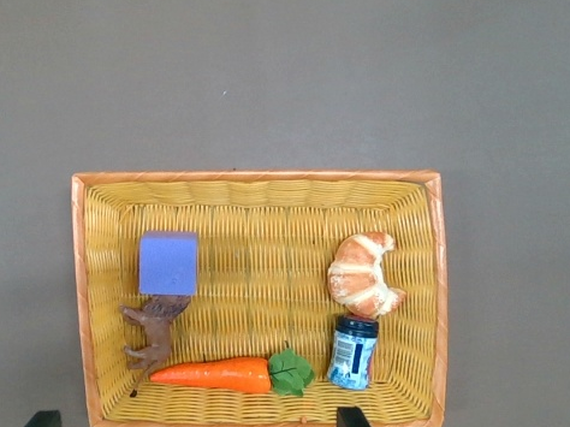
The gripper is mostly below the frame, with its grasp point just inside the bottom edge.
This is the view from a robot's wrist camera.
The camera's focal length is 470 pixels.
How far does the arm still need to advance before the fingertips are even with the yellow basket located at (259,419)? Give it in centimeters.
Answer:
About 33.7 cm.
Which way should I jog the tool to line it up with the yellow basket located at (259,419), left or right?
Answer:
That's right.
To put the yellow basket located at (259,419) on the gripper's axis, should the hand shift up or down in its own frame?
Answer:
The gripper should go down.
